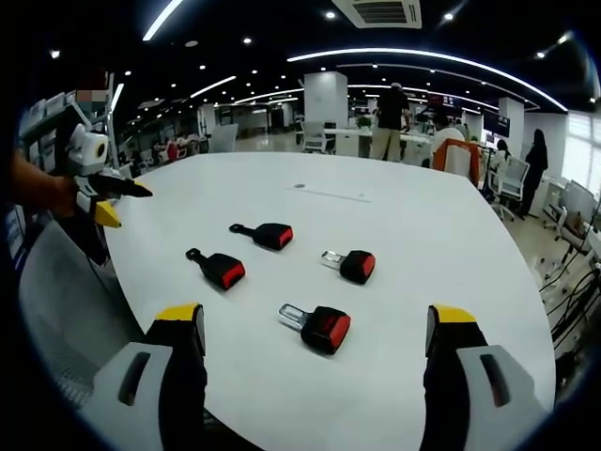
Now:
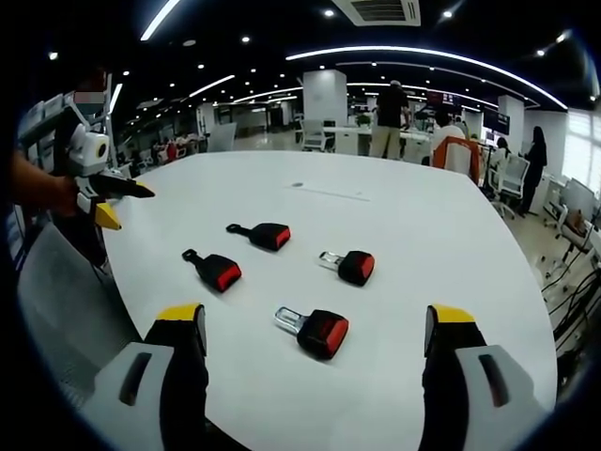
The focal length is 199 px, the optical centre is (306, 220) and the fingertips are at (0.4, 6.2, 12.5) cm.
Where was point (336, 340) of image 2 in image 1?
[339, 335]
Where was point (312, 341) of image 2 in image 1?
[316, 336]
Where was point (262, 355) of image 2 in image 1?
[266, 351]
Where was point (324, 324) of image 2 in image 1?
[327, 320]
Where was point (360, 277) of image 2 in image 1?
[361, 275]
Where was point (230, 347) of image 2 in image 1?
[233, 345]
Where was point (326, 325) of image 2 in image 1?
[329, 321]
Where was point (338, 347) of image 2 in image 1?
[341, 342]
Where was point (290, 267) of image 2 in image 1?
[293, 266]
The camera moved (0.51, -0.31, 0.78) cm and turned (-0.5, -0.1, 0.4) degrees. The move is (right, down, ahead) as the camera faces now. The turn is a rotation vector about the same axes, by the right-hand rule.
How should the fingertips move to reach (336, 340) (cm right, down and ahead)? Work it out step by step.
Match in image 1: (339, 335)
Lens distortion: too large to triangulate
Depth: about 18.5 cm
Right of the camera: about 3.2 cm
Down from the camera: about 13.0 cm
Offset = (right, down, depth) - fingertips = (3.2, 13.0, 18.5) - (0.4, 6.2, 12.5) = (2.8, 6.8, 6.0) cm
Between the fingers? no
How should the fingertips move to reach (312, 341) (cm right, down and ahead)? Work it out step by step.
Match in image 1: (316, 336)
Lens distortion: too large to triangulate
Depth: about 18.5 cm
Right of the camera: about 0.6 cm
Down from the camera: about 13.0 cm
Offset = (right, down, depth) - fingertips = (0.6, 13.0, 18.5) - (0.4, 6.2, 12.5) = (0.2, 6.8, 6.0) cm
Between the fingers? no
